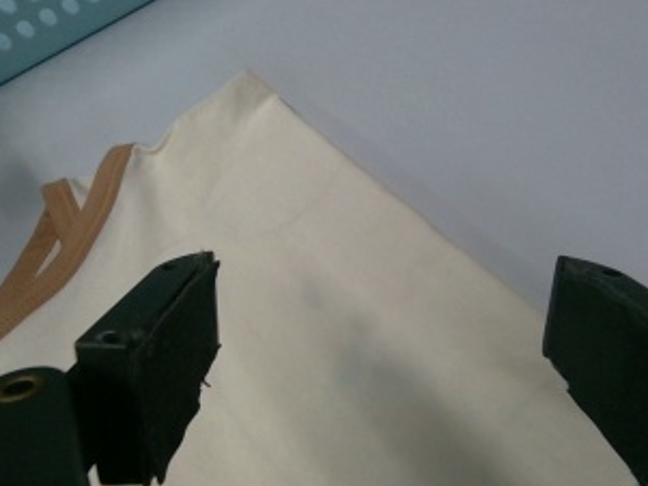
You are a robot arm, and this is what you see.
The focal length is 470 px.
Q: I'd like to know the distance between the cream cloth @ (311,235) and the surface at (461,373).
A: My estimate is 8.1 centimetres.
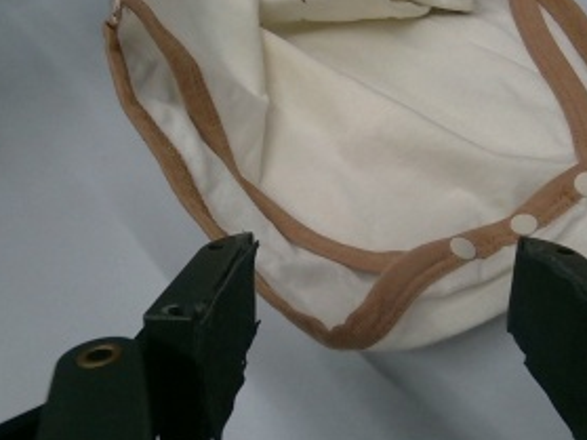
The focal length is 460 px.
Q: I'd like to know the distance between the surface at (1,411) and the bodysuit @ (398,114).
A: My estimate is 17.4 centimetres.
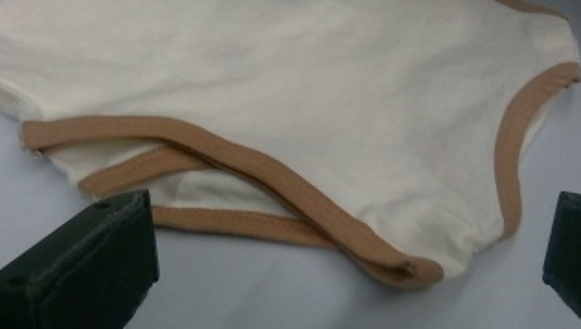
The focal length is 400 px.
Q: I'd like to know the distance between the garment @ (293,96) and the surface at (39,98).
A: My estimate is 10.8 centimetres.
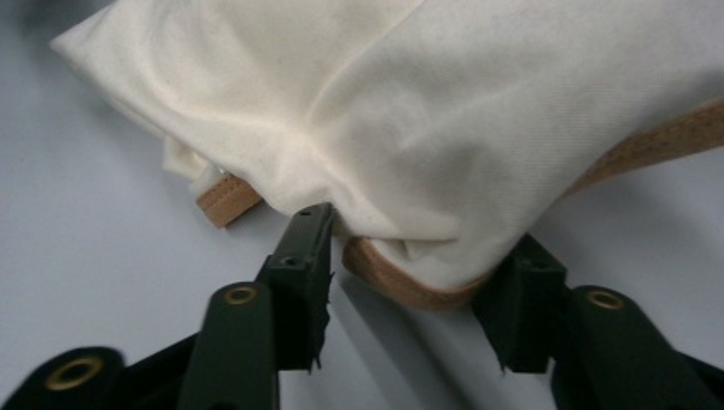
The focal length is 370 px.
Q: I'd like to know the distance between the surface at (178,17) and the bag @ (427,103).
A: My estimate is 8.5 centimetres.
